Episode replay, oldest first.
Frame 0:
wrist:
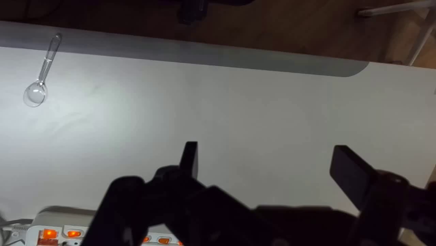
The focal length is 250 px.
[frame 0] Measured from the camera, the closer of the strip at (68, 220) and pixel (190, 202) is pixel (190, 202).
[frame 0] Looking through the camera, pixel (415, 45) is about 49.0 inches away.
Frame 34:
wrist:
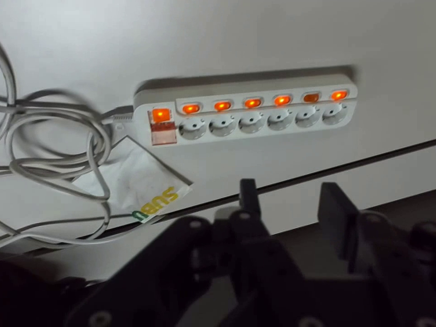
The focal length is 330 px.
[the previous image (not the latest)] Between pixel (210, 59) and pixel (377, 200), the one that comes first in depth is pixel (377, 200).
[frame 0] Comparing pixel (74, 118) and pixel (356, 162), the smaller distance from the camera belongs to pixel (356, 162).
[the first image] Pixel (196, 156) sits 5.6 inches from the camera.
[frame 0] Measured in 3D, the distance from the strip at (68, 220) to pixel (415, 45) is 62.3 inches.
